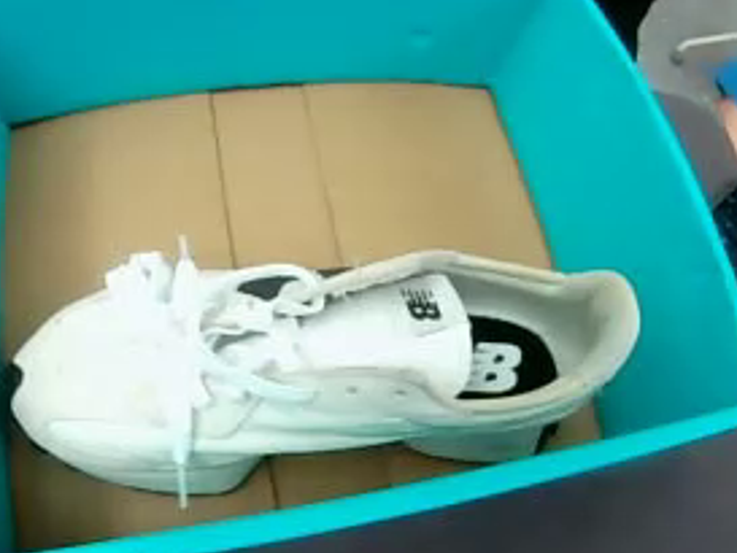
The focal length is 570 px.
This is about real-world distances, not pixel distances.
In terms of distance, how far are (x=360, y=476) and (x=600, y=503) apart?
0.159 metres

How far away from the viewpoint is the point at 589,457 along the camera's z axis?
0.180 metres

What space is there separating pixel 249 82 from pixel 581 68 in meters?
0.217

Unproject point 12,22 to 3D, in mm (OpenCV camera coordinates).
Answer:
(-196, -164, 261)

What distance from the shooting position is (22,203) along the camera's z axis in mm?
315

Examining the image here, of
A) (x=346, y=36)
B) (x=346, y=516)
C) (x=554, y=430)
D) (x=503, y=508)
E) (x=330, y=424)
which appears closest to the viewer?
(x=346, y=516)

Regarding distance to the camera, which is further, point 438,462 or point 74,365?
point 438,462

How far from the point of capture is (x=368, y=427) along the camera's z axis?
0.212m

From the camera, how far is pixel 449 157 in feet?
1.294

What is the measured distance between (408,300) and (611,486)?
0.205 metres

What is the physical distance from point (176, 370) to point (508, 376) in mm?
167

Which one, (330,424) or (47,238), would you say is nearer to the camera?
(330,424)

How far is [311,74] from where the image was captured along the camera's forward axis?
1.277 ft

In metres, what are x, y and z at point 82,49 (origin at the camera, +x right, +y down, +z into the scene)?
(-0.169, -0.153, 0.303)

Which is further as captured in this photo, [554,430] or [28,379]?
[554,430]

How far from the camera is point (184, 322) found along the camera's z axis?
8.57 inches

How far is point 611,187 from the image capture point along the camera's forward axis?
315 mm

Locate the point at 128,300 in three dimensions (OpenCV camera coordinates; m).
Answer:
(-0.102, 0.006, 0.229)

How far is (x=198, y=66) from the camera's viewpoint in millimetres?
351

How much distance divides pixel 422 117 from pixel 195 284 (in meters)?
0.243

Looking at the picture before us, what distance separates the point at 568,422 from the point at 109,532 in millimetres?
281

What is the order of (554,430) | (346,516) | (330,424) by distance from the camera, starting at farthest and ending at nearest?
1. (554,430)
2. (330,424)
3. (346,516)

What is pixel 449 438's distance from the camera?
0.890 ft
